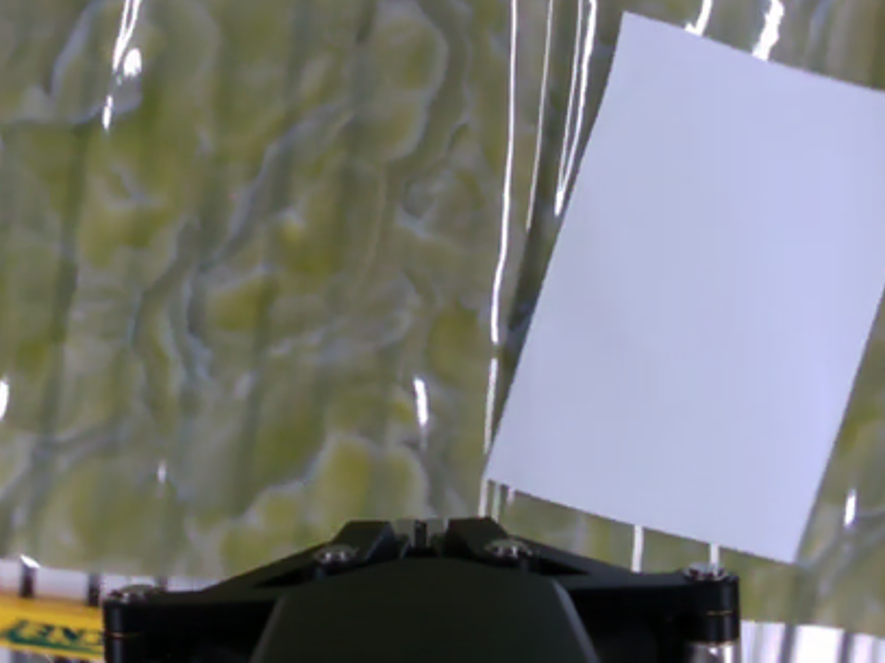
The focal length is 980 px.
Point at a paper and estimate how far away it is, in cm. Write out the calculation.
Location: (755, 161)
Edges: (643, 524), (782, 67)
Span in the image = sqrt((782 - 643)**2 + (524 - 67)**2) = 478 px
Real span ~ 30.0 cm
Depth = focal length * real span / span in the image = 980 * 30.0 / 478 = 61.5 cm
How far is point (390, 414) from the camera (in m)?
0.61
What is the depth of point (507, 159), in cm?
60.2
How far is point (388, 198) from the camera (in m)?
0.60
